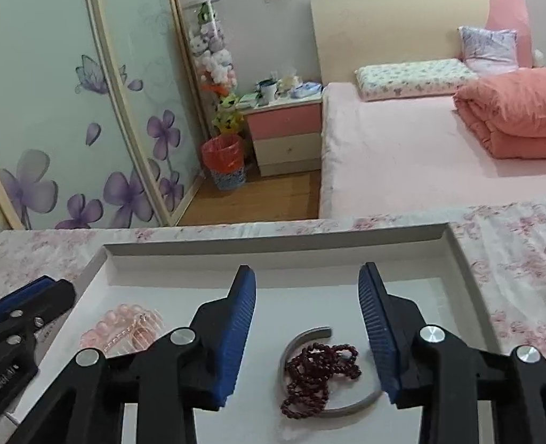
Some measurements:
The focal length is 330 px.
- Which is the more distant of the point at (222, 44) and the point at (352, 163)?
- the point at (222, 44)
- Let me know the depth of the point at (119, 241).
- about 378 mm
- dist the point at (543, 236) to the point at (226, 25)?
- about 2153 mm
- The point at (466, 0) to the point at (352, 163), how far?
- about 1510 mm
- Which of the point at (466, 0) and the point at (543, 236) is at the front, depth-wise?
- the point at (543, 236)
- Please report the distance between the lens and the point at (226, 25).
- about 1855 mm
